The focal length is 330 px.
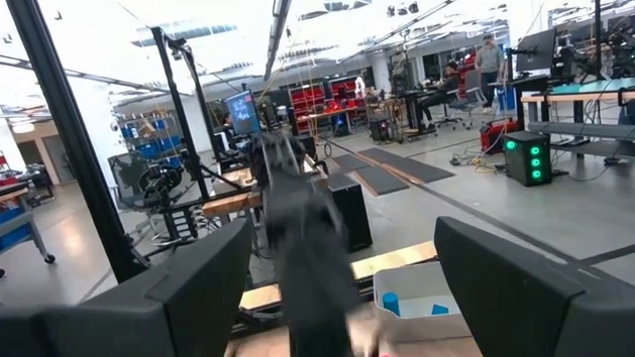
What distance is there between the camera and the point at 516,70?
390.1 centimetres

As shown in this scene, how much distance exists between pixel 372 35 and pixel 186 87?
3.174m

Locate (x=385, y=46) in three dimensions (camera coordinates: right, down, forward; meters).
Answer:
(1.109, -2.166, 5.297)

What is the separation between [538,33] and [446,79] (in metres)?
1.847

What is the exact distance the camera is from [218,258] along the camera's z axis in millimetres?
77

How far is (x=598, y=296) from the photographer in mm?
58

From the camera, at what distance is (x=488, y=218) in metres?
2.712

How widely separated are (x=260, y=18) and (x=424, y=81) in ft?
9.414

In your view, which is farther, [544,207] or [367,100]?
[367,100]

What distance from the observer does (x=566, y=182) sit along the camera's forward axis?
3.068 meters

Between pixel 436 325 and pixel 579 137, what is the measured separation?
3.816 meters

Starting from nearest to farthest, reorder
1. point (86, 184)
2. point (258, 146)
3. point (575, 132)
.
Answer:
point (258, 146) < point (86, 184) < point (575, 132)

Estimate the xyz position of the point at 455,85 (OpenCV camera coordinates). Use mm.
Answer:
(2305, -1559, 5376)

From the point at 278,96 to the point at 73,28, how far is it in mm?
2622

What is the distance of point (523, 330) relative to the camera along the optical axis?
6.9 centimetres

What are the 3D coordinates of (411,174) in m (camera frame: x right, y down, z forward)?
(1.194, -0.047, 4.138)

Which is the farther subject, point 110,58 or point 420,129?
point 420,129

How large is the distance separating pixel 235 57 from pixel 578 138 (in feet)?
14.153

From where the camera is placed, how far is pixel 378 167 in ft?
15.526

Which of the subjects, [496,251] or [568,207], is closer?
[496,251]

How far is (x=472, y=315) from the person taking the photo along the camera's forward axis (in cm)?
8.7

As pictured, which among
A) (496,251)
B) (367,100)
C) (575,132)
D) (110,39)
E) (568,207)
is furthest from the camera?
(367,100)

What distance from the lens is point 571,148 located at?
3210mm
